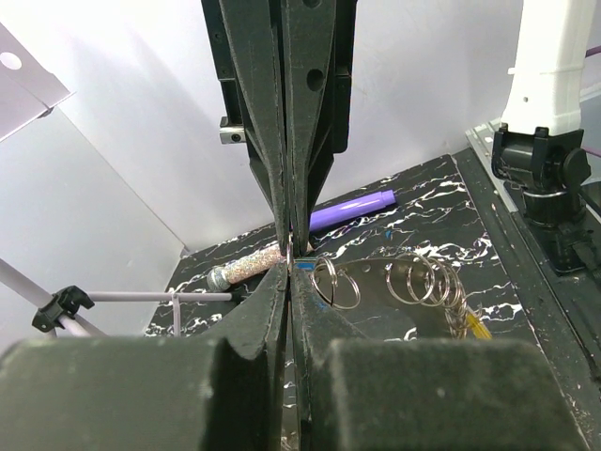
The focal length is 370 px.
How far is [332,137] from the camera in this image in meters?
0.21

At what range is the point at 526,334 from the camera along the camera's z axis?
1.315 ft

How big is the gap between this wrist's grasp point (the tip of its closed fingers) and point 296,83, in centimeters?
8.5

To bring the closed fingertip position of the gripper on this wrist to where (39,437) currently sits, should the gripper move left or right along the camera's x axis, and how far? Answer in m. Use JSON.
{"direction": "left", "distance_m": 0.018}

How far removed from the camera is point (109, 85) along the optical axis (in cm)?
72.9

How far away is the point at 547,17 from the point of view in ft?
1.17

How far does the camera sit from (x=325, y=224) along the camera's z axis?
724mm

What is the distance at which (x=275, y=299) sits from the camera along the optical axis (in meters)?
0.11

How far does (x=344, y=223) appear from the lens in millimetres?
722

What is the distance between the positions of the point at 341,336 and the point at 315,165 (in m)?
0.14

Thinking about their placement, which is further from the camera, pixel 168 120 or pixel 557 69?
pixel 168 120

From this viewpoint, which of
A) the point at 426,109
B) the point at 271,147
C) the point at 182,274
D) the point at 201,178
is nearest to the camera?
the point at 271,147

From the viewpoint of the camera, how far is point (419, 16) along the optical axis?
0.59 m

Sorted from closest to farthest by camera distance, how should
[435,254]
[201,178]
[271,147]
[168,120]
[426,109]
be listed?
[271,147]
[435,254]
[426,109]
[168,120]
[201,178]

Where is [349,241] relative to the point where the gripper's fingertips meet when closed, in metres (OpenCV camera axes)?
(0.104, 0.006, 0.523)

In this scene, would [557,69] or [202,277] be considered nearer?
[557,69]

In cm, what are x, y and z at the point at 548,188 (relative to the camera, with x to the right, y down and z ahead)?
(29.7, -4.7, 42.3)

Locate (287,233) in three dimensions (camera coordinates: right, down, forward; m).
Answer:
(-0.003, 0.002, 0.174)

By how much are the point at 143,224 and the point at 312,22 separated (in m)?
0.85

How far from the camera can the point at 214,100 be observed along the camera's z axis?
0.72 m

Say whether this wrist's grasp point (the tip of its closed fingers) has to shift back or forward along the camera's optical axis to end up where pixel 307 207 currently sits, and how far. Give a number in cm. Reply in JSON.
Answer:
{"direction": "forward", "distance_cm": 4.1}

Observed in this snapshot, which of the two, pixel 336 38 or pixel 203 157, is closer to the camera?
pixel 336 38

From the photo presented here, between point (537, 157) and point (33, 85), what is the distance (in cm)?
56.6

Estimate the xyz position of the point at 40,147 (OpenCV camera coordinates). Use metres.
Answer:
(-0.499, -0.159, 0.718)

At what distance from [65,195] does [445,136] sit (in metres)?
0.77

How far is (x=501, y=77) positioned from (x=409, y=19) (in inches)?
7.77

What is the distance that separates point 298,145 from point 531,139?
36.2 centimetres
